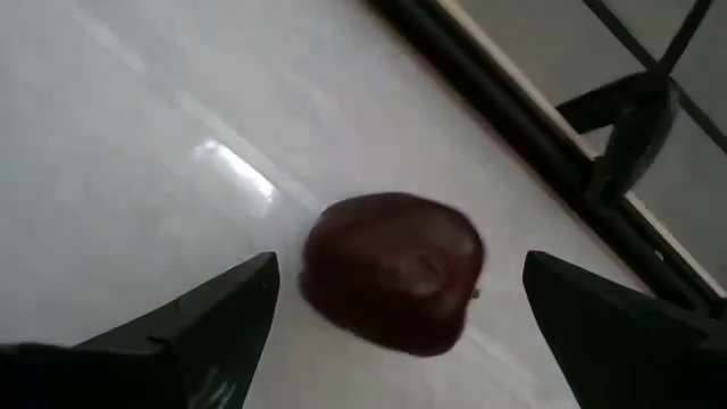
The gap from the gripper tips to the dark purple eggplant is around 48 millimeters.
